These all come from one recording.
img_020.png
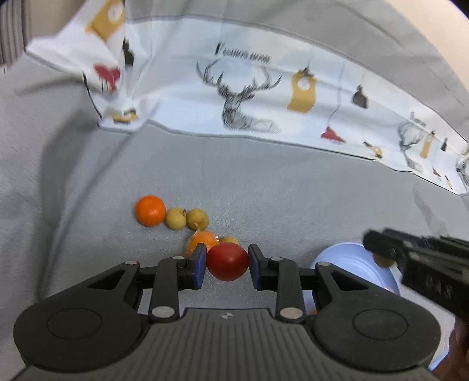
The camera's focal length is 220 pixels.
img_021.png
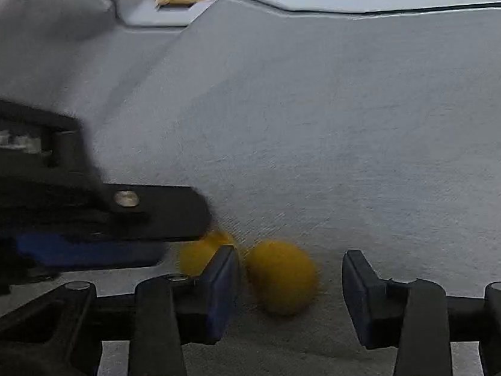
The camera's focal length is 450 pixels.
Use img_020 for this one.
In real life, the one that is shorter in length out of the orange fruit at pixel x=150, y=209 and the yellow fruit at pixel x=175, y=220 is the yellow fruit.
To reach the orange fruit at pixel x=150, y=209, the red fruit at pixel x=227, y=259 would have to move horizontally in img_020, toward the left.
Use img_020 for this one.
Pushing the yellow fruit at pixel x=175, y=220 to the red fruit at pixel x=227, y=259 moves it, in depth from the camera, closer
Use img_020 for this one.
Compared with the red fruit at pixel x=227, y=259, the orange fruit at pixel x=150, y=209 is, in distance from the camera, farther.
